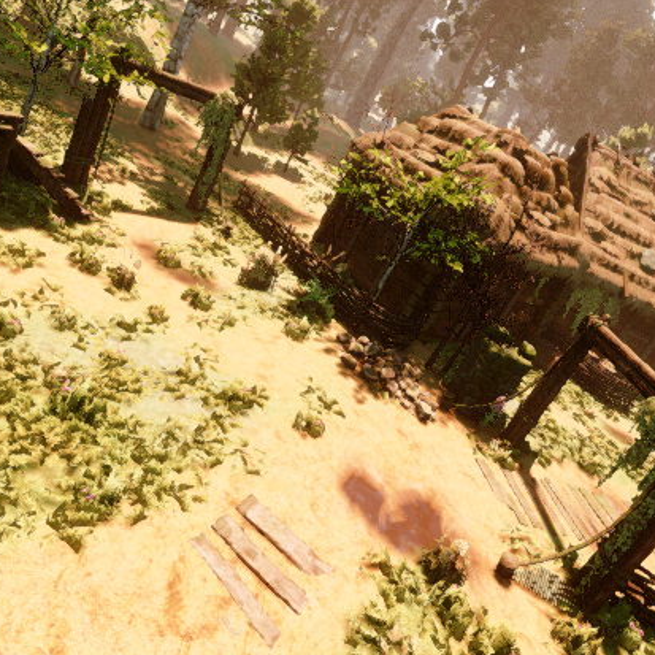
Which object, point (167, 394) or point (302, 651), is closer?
point (302, 651)

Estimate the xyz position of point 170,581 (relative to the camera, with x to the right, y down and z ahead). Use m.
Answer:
(-1.65, 2.65, 5.94)

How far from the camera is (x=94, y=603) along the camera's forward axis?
5.27m

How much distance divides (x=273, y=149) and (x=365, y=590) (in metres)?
27.9

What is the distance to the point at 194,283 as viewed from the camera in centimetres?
1187

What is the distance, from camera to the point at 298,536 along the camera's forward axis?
7198mm

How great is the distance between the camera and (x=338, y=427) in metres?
9.60

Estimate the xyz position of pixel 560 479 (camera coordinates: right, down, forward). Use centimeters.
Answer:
(531, 338, 1176)

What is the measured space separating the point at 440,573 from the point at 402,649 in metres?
1.65

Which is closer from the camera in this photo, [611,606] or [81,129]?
[611,606]

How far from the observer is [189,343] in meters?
9.69

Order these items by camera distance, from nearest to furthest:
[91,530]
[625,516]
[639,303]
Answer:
1. [91,530]
2. [625,516]
3. [639,303]

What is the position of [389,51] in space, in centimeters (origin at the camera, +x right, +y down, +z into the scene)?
(595, -2664, 4557)

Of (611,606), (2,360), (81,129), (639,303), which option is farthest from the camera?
(639,303)

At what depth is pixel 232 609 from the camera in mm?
6002

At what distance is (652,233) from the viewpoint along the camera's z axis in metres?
19.2

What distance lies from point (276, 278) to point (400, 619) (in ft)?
30.3

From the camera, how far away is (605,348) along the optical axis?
32.1 ft

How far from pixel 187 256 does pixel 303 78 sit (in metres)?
23.1

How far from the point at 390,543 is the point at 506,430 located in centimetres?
545

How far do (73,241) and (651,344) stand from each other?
20173 mm

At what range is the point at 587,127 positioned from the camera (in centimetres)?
5809

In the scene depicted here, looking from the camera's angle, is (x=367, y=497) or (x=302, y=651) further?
(x=367, y=497)
